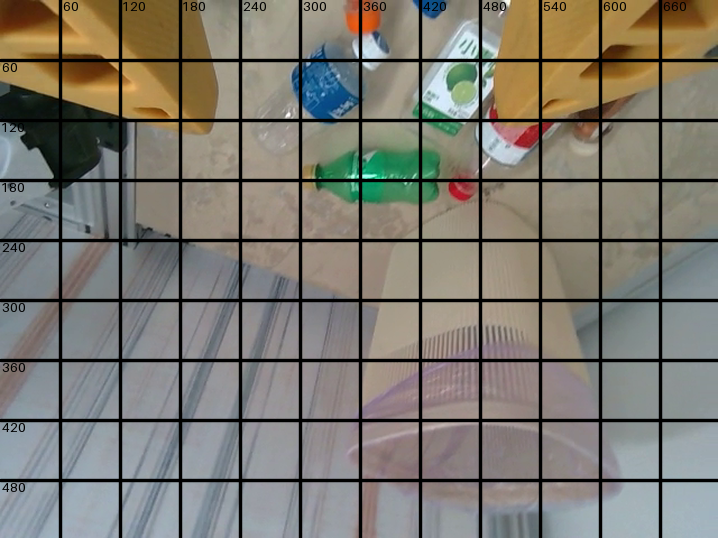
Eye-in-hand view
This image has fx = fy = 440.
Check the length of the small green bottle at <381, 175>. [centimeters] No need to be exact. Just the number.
16
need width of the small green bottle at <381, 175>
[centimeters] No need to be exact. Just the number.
6
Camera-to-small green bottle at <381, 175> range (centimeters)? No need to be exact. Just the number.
49
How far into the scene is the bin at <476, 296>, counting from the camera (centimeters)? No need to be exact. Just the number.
46
